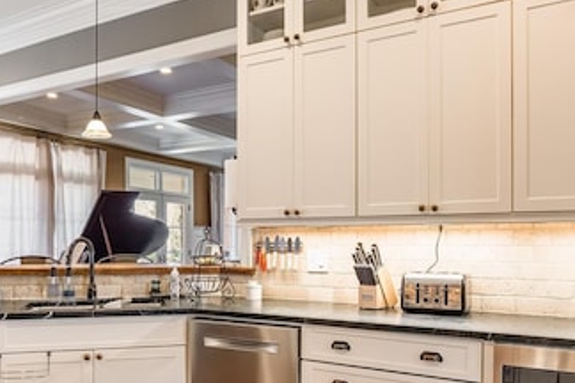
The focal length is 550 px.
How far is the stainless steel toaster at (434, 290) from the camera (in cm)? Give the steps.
Opposite edges: (400, 292), (467, 294)
True span ≈ 32.3 cm
Span in the image = √((467 - 400)² + (294 - 292)²) = 67 px
Distance from the camera = focal length · true span / span in the image = 550 · 32.3 / 67 = 265.1 cm
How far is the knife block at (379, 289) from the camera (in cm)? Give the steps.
Opposite edges: (372, 266), (372, 310)
True span ≈ 22.6 cm
Span in the image = 310 - 266 = 44 px
Distance from the camera = focal length · true span / span in the image = 550 · 22.6 / 44 = 282.5 cm
